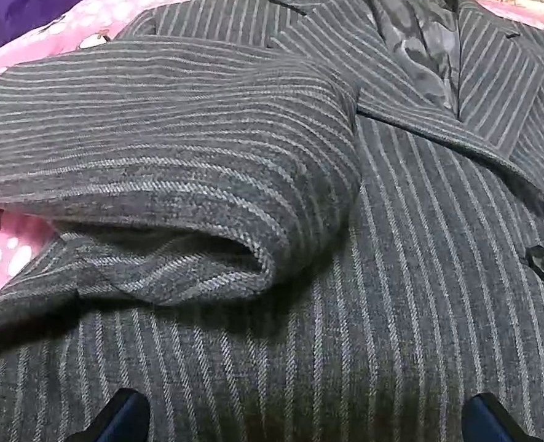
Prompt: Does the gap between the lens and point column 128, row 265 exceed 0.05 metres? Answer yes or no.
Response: Yes.

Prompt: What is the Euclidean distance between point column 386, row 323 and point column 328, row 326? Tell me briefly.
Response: Close to 0.02 metres.

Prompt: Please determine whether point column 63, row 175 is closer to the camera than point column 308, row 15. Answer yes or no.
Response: Yes.

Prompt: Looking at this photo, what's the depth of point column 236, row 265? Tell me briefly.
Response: Somewhere near 0.08 metres.

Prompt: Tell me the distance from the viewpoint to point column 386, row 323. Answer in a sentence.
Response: It's about 0.11 metres away.

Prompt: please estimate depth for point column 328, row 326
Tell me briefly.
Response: Maybe 0.11 metres.

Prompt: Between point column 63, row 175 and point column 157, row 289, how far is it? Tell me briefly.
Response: Around 0.05 metres, point to point.

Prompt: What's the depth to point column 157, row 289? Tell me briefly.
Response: Maybe 0.09 metres.

